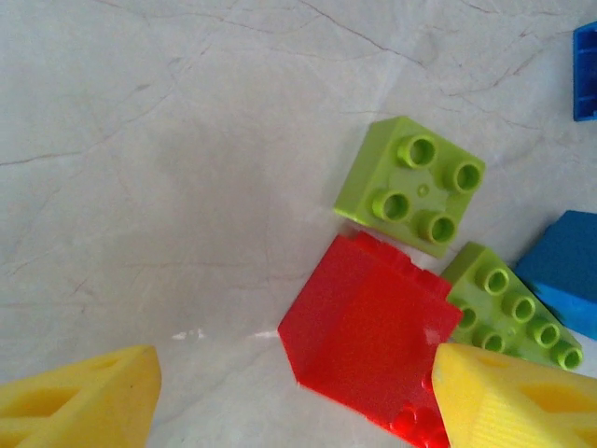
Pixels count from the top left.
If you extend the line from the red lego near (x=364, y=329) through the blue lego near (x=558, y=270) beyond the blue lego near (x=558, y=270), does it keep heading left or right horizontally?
right
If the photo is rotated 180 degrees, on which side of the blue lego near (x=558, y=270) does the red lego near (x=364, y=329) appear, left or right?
right
